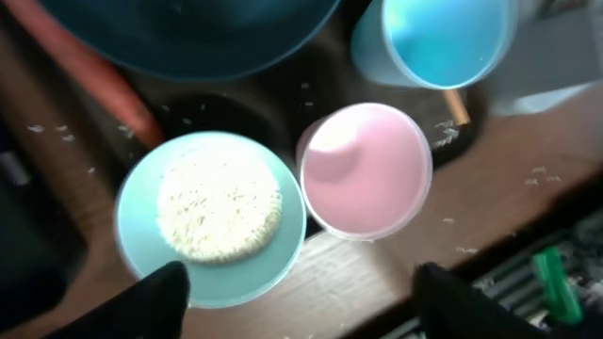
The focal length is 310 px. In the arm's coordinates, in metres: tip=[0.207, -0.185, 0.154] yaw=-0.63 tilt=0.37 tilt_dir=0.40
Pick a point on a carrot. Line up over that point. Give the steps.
Carrot: at (82, 64)
Going straight down, the gripper lands at: (267, 189)
Error right in the picture: about -0.116 m
Error up in the picture: about 0.083 m
Picture right, in the arm's axes = (cos(yaw), sin(yaw)) = (cos(-0.63), sin(-0.63)) = (0.808, -0.589)
Picture up, in the arm's axes = (-sin(yaw), cos(yaw)) = (0.589, 0.808)
Move = error right * picture right + error up * picture up = -0.116 * (0.808, -0.589) + 0.083 * (0.589, 0.808) = (-0.045, 0.135) m
New position = tip + move = (0.207, -0.185) + (-0.045, 0.135) = (0.162, -0.050) m
Distance to move = sqrt((-0.045)^2 + 0.135^2) = 0.142 m
Lined up before the move (within 0.02 m)? 0.142 >= 0.02, so no
